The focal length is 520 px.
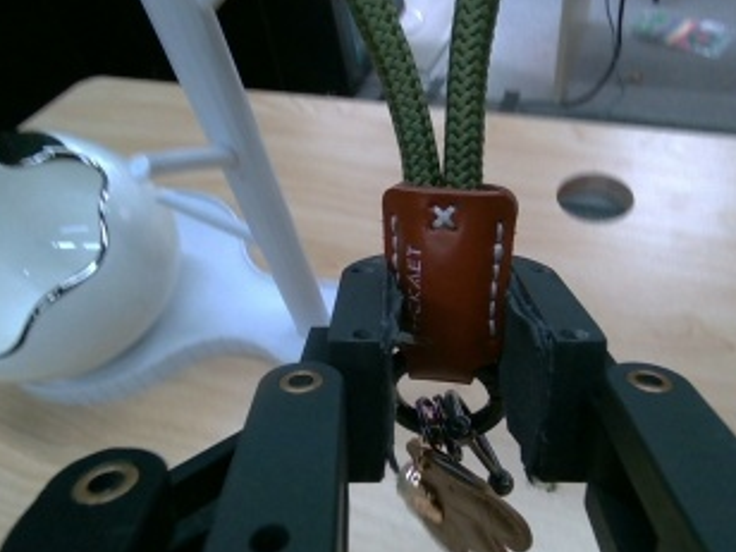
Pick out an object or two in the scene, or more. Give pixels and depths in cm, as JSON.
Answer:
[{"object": "keychain", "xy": [448, 266], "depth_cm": 8.6}]

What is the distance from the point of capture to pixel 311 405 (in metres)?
0.07

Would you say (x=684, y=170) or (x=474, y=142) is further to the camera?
(x=684, y=170)

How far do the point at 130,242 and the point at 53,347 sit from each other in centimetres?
5.9

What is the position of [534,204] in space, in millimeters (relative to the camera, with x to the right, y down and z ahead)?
(113, -48, 344)

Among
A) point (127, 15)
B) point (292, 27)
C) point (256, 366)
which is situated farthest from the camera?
point (292, 27)

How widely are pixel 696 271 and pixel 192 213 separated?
0.899 ft

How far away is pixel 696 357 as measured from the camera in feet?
0.83

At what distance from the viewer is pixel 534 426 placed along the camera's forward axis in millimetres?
78

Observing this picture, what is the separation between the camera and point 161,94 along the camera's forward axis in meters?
0.54

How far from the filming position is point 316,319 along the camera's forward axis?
27.9 cm

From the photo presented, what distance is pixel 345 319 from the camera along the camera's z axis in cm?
7.9

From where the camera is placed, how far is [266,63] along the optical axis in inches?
55.73

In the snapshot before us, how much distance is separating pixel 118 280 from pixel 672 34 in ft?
6.59

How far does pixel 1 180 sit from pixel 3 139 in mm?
39

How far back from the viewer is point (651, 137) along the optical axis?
0.37 metres

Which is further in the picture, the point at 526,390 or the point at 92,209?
the point at 92,209

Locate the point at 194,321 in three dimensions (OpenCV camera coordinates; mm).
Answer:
(-101, 27, 312)
